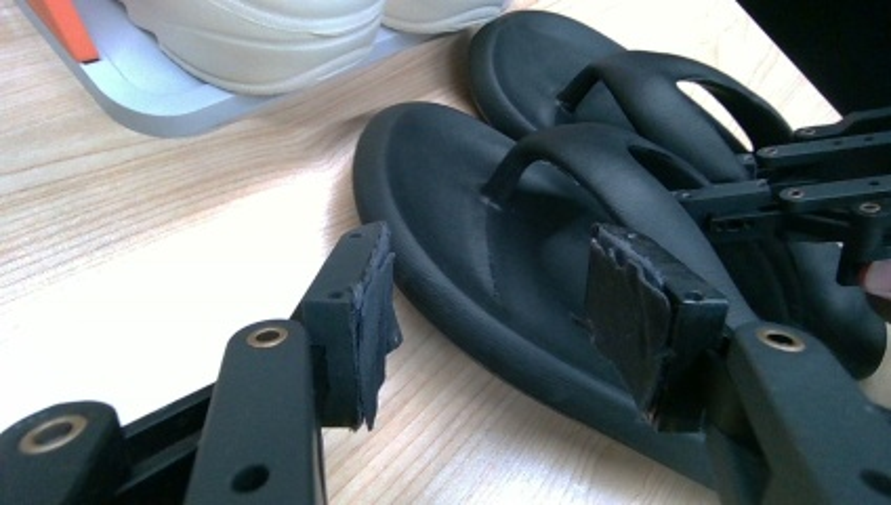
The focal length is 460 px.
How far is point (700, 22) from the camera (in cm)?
39.2
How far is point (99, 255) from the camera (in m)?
0.143
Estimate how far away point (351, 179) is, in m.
0.176
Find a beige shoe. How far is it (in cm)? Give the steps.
Pixel: (257, 47)
Endpoints: (162, 47), (370, 47)
Apparent size = 370 - 162 = 208 px
Physical size ≈ 7.5 cm
Depth = focal length × physical size / apparent size = 460 × 7.5 / 208 = 16.6 cm
